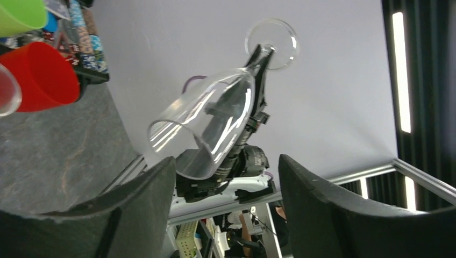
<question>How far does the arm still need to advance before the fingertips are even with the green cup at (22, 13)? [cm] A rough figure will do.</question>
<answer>about 24 centimeters</answer>
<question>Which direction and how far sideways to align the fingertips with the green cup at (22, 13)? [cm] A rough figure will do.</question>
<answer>left by 28 centimeters</answer>
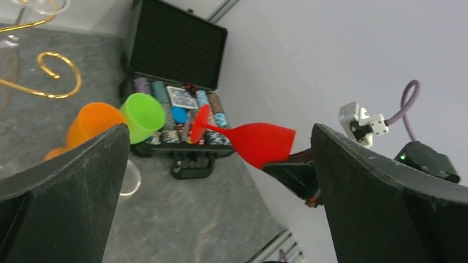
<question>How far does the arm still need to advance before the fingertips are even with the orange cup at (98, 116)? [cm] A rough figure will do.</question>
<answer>about 23 centimeters</answer>
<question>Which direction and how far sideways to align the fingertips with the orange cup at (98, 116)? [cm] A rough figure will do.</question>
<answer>left by 22 centimeters</answer>
